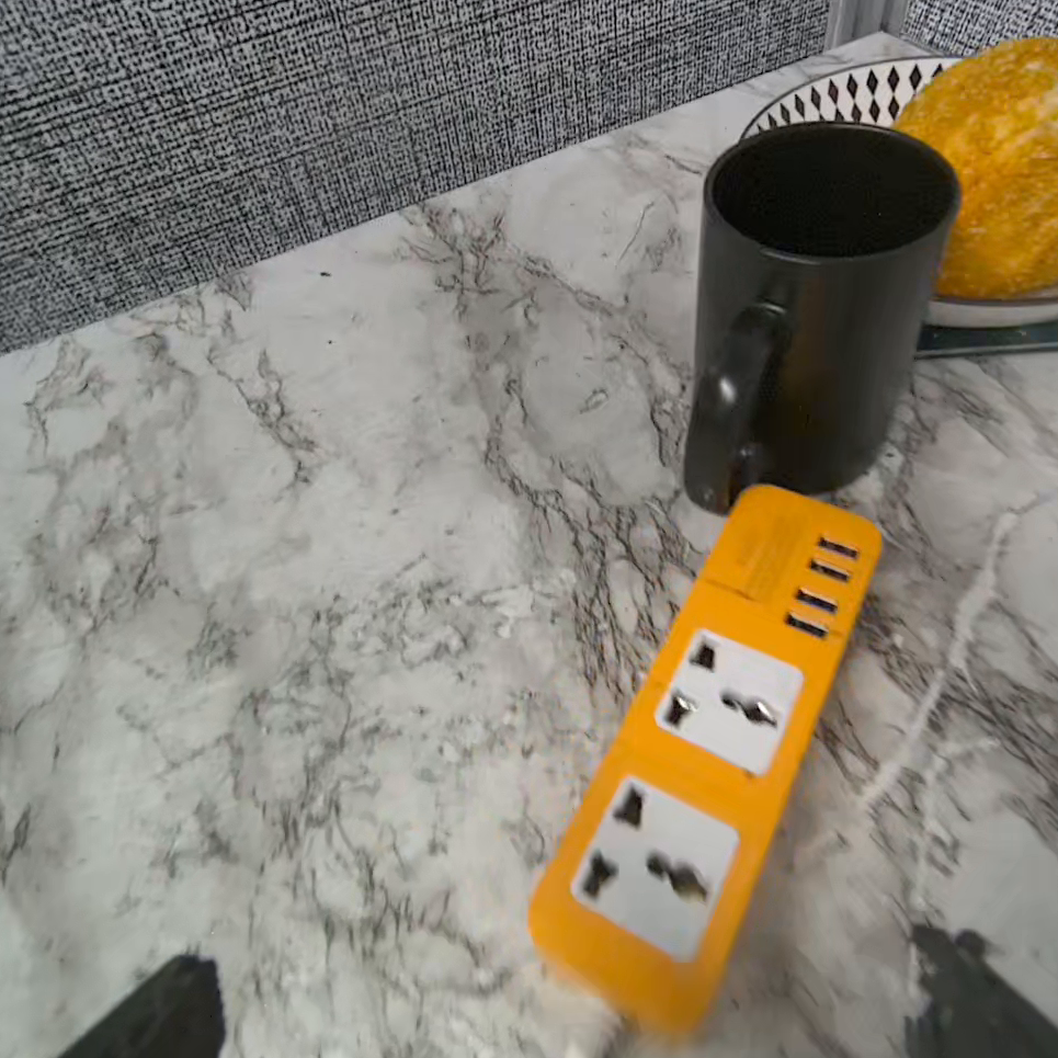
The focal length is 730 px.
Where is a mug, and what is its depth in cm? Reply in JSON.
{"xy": [831, 203], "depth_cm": 26.2}
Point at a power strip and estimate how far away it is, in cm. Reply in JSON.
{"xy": [648, 884], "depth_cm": 18.2}
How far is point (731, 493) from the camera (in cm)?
26.3
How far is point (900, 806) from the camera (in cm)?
21.8
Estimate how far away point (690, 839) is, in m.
0.187
